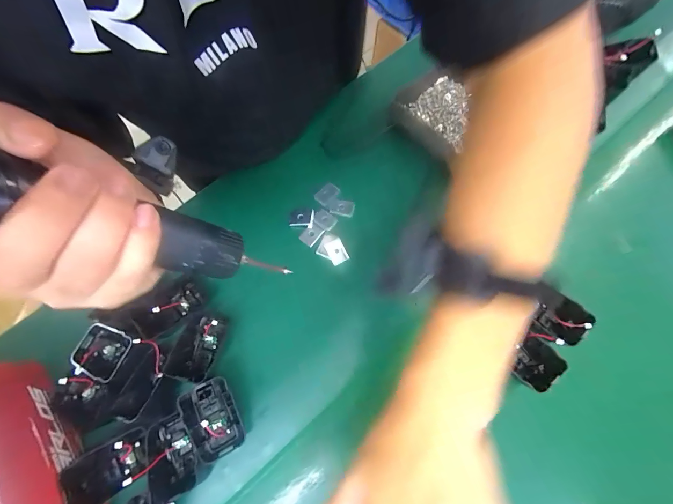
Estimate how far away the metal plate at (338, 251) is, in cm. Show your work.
Edges: (330, 240), (342, 263)
Physical span ≈ 3.0 cm
Apparent span = sqrt((342 - 330)^2 + (263 - 240)^2) = 26 px
Focal length ≈ 310 px
Distance from the camera = focal length * physical span / apparent span = 310 * 3.0 / 26 = 35.8 cm
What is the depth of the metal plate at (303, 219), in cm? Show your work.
Edges: (289, 218), (313, 218)
Physical span ≈ 2.9 cm
Apparent span = 313 - 289 = 24 px
Distance from the camera = focal length * physical span / apparent span = 310 * 2.9 / 24 = 37.5 cm
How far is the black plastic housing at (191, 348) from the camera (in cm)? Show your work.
Edges: (213, 313), (180, 380)
Physical span ≈ 7.7 cm
Apparent span = sqrt((213 - 180)^2 + (380 - 313)^2) = 75 px
Distance from the camera = focal length * physical span / apparent span = 310 * 7.7 / 75 = 31.8 cm
